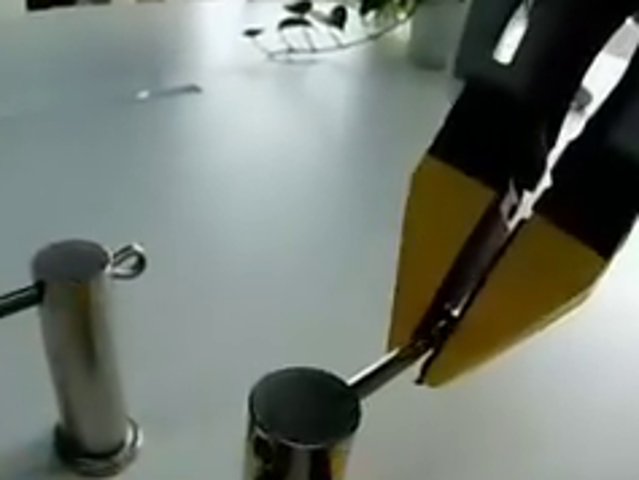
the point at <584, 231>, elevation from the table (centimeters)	9.1
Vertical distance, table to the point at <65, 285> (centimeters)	6.4
